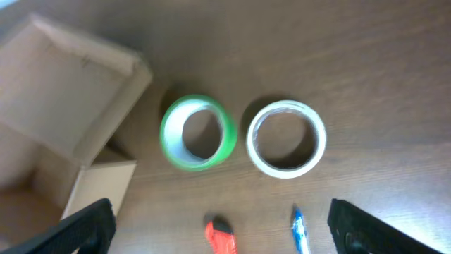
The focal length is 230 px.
After rotating the photo 90 degrees clockwise, is the white tape roll near (293, 106) lower or higher than the green tape roll near (193, 103)?
lower

To wedge a folded napkin into the gap between the white tape roll near (293, 106) and the green tape roll near (193, 103), which side of the white tape roll near (293, 106) should it go against, from the camera's view: left or right?
left

